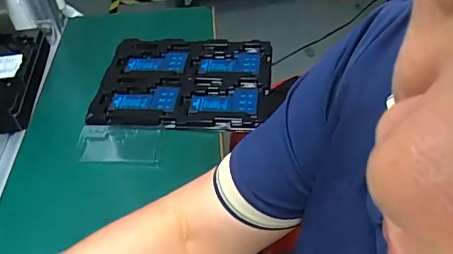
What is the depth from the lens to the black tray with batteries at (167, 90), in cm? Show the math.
Edges: (100, 82), (269, 86)
Physical span parallel to the image plane ≈ 27.7 cm
Span in pixels = √((269 - 100)² + (86 - 82)²) = 169 px
Focal length ≈ 440 px
Depth = focal length · physical span / span in pixels = 440 · 27.7 / 169 = 72.1 cm
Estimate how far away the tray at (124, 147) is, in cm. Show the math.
Edges: (77, 143), (158, 146)
Physical span parallel to the image plane ≈ 11.7 cm
Span in pixels = √((158 - 77)² + (146 - 143)²) = 81 px
Depth = focal length · physical span / span in pixels = 440 · 11.7 / 81 = 63.6 cm
